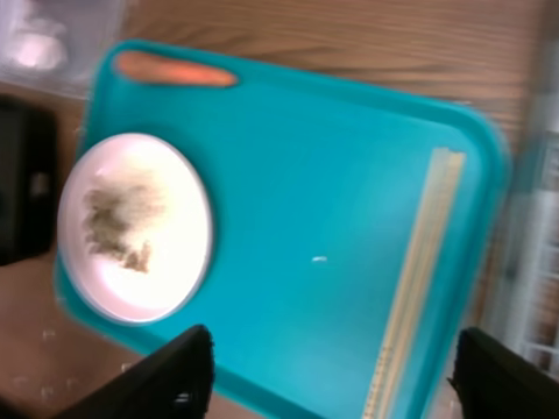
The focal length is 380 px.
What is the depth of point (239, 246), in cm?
35.8
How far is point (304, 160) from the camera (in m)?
0.34
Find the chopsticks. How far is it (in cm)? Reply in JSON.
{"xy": [419, 279], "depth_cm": 30.4}
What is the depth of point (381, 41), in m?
0.32
